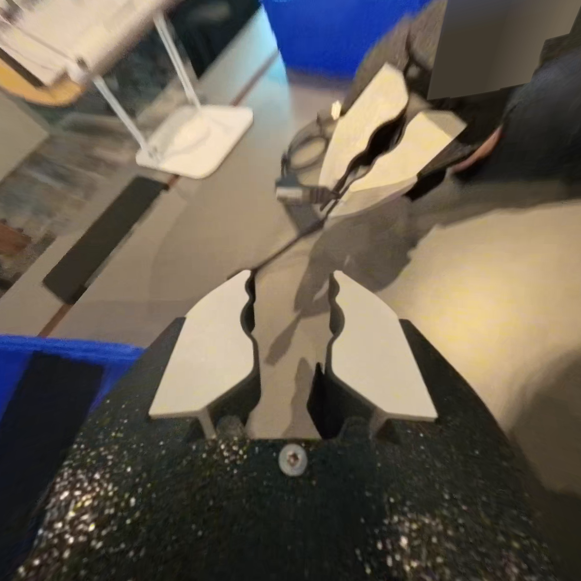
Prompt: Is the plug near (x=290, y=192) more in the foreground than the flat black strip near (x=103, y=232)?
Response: yes

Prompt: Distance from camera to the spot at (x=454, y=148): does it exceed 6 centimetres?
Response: yes

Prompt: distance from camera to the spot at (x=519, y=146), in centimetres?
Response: Estimated at 23.6 centimetres.

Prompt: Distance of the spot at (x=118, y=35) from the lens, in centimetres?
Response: Looks like 31.1 centimetres.

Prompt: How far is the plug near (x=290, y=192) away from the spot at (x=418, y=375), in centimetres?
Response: Just about 9.9 centimetres.

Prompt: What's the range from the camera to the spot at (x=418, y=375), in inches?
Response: 2.8 inches, roughly.

